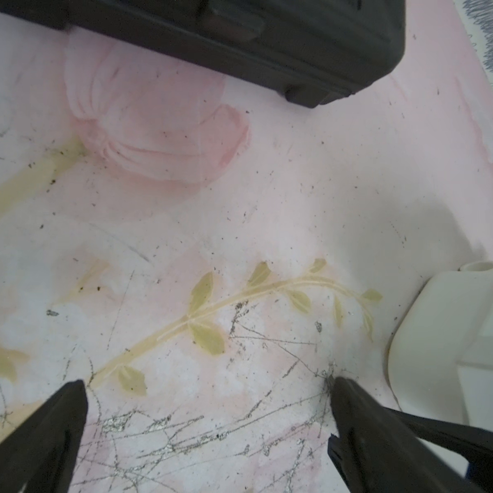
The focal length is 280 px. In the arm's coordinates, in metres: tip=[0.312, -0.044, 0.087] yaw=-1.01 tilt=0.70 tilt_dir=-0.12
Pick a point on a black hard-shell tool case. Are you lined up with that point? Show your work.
Black hard-shell tool case: at (225, 34)
Spot straight below the gripper: (151, 343)
Error right in the image ~ 0.018 m
Error up in the image ~ 0.141 m
Image right, in the arm's axes = (cos(yaw), sin(yaw)) = (cos(-1.01), sin(-1.01)) = (0.532, -0.847)
Image up, in the arm's axes = (-sin(yaw), cos(yaw)) = (0.847, 0.532)
Move = error right * image right + error up * image up = 0.018 * (0.532, -0.847) + 0.141 * (0.847, 0.532) = (0.129, 0.060) m
Goal = tip + move = (0.312, -0.044) + (0.129, 0.060) = (0.441, 0.016) m
Length of the move = sqrt(0.129**2 + 0.060**2) = 0.142 m
Lined up (within 0.02 m)? 0.142 >= 0.02, so no
